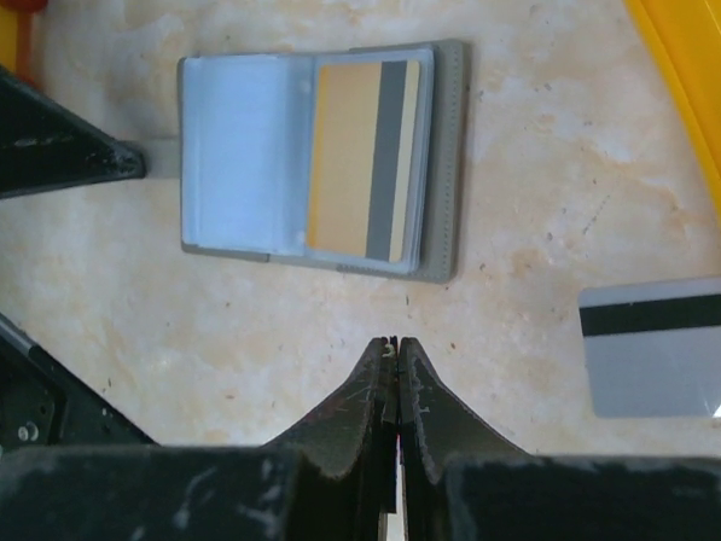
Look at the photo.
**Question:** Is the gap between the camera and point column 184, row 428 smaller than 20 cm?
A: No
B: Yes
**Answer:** A: No

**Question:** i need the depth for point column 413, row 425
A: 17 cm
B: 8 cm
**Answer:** B: 8 cm

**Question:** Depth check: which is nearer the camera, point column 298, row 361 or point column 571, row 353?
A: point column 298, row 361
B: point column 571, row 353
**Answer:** B: point column 571, row 353

